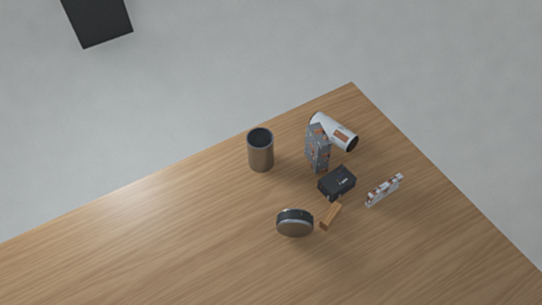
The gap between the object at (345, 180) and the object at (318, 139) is 0.024 meters.
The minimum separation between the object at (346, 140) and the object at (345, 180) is 0.054 meters.
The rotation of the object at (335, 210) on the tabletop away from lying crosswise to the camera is 52°.
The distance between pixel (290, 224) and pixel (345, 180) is 0.194 meters.
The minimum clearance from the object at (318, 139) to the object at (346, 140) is 0.034 meters.
